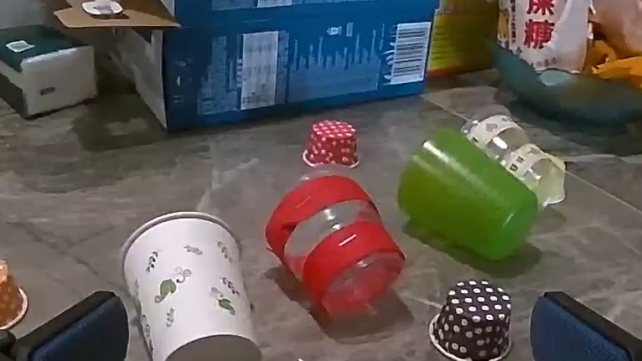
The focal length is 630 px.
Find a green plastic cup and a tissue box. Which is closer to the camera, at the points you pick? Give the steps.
Green plastic cup: at (455, 193), depth ≈ 41.7 cm
Tissue box: at (36, 69), depth ≈ 57.3 cm
Compare the depths: 41.7 < 57.3
Closer to the camera: green plastic cup
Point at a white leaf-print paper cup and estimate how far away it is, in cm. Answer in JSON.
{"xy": [181, 265], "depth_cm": 30.2}
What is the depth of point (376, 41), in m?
0.657
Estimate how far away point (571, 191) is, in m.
0.527
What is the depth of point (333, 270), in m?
0.337
